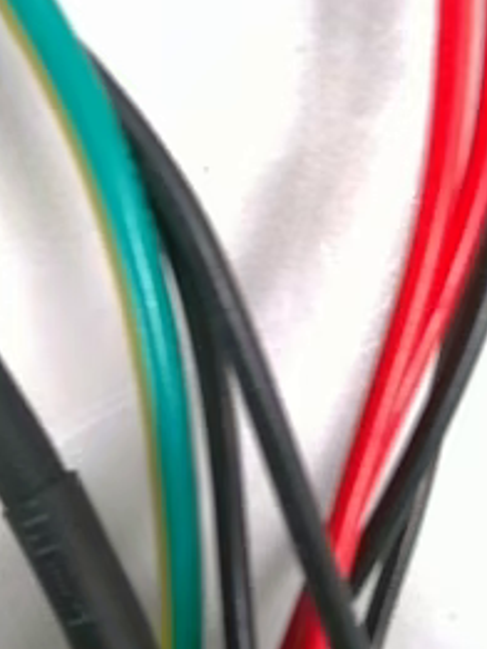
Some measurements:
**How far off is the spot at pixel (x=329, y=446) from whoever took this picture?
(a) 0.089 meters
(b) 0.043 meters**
a

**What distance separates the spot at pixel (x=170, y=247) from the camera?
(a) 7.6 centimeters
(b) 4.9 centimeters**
a

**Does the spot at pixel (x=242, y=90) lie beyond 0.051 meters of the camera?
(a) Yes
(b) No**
a

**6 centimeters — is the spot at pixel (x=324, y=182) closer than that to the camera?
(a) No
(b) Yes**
a

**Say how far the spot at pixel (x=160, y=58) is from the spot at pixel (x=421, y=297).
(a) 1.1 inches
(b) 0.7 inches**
a

